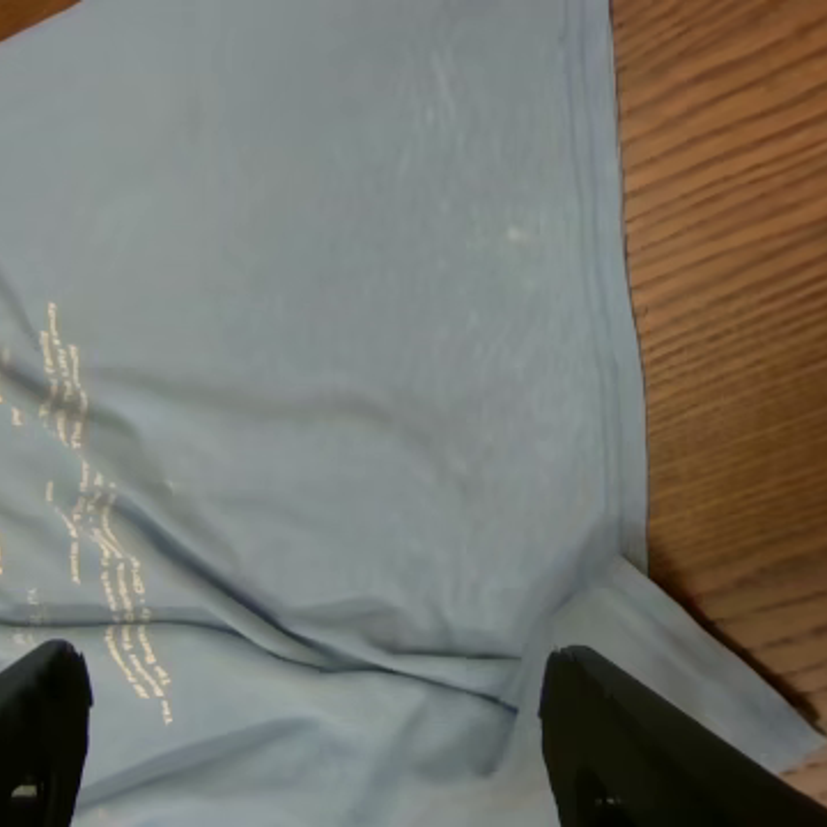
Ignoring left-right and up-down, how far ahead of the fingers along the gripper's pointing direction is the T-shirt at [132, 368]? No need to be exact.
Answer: 10 in
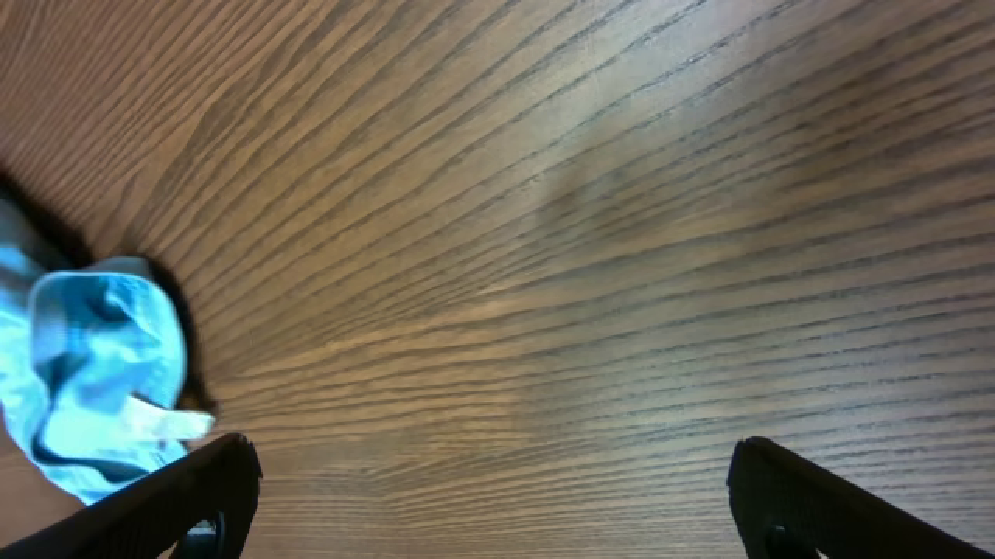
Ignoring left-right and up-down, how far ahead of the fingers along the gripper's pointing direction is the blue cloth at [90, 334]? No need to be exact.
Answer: 7 in
